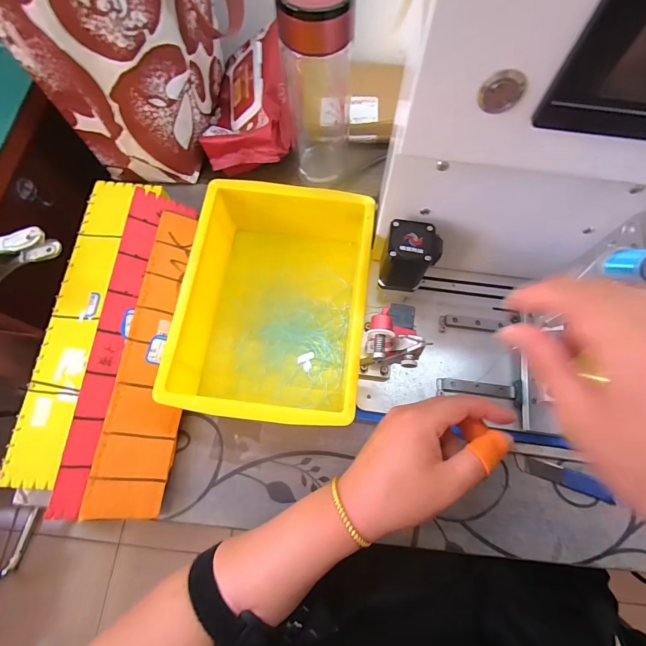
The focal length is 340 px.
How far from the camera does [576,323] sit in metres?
0.153

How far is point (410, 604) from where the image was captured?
25.8 centimetres

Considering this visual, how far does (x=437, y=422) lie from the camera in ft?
0.761

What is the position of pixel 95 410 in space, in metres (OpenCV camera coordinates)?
(-0.226, 0.089, 0.336)

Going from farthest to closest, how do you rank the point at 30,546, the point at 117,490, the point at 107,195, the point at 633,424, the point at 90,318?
the point at 30,546
the point at 107,195
the point at 90,318
the point at 117,490
the point at 633,424

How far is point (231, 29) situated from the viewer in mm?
411

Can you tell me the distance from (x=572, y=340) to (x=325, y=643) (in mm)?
265

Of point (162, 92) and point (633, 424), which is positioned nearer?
point (633, 424)

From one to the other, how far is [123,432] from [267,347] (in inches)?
6.43

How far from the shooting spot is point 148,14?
33.7cm

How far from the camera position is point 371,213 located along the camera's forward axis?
0.363 metres

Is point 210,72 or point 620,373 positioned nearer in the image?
point 620,373

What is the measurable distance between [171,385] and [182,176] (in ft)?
0.969

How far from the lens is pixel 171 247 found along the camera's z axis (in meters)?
0.402

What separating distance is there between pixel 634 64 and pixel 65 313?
559mm

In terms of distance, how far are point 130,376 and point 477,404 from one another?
32.8 centimetres

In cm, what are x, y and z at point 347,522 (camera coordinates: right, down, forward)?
(1.7, 13.7, 21.8)

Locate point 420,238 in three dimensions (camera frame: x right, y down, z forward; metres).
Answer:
(0.088, -0.074, 0.305)

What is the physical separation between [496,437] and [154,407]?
1.042ft

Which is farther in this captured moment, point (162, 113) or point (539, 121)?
point (162, 113)

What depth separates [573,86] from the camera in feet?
0.548

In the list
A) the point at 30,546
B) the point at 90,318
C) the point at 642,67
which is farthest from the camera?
the point at 30,546

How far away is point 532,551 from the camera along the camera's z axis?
309 mm
